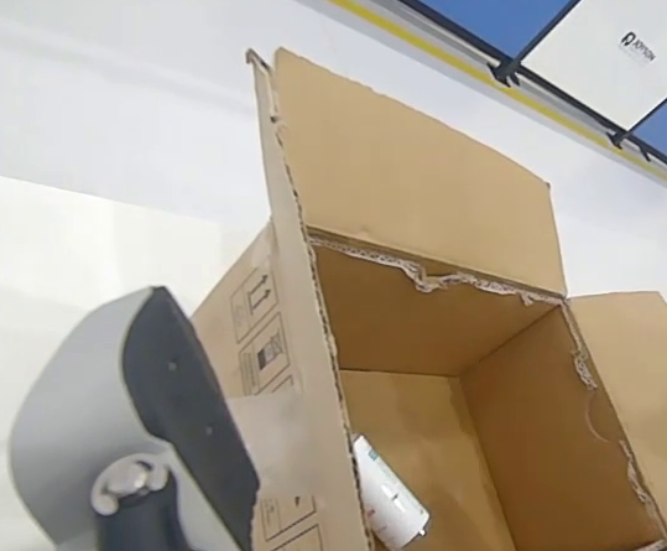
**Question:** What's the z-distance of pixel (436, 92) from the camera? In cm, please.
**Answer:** approximately 256.5 centimetres

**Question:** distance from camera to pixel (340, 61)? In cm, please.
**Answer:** approximately 220.9 centimetres

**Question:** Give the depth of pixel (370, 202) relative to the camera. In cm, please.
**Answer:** approximately 40.1 centimetres

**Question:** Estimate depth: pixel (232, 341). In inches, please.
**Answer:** approximately 14.4 inches

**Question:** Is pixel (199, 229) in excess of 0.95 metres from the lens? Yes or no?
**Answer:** no

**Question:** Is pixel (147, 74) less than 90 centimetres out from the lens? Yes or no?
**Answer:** no

